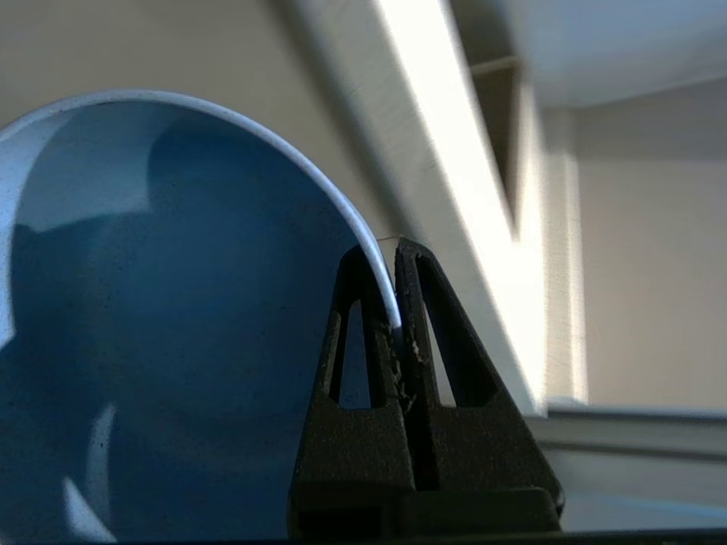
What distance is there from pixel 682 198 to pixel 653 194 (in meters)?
0.034

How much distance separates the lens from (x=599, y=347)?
0.577 metres

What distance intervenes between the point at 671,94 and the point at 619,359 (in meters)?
0.455

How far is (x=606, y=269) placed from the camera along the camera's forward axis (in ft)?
2.071

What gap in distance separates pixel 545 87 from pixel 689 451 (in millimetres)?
628

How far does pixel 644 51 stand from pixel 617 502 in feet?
2.248

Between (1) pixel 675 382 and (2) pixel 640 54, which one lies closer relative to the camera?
(1) pixel 675 382

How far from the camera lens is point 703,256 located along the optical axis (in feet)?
1.911

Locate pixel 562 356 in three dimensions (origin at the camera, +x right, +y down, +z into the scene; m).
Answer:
(0.232, 0.100, 0.584)

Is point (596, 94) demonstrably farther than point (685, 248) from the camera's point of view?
Yes

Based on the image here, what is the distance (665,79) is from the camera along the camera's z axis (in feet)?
2.590

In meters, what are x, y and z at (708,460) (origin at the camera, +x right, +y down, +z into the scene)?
(0.359, 0.196, 0.516)

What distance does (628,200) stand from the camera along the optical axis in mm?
679

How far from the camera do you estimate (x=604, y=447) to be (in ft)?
1.884

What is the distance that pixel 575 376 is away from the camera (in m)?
0.562

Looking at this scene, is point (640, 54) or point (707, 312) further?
point (640, 54)

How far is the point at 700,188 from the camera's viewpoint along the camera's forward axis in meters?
0.638

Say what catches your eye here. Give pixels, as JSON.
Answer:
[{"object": "periwinkle-blue bowl", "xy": [117, 317]}]
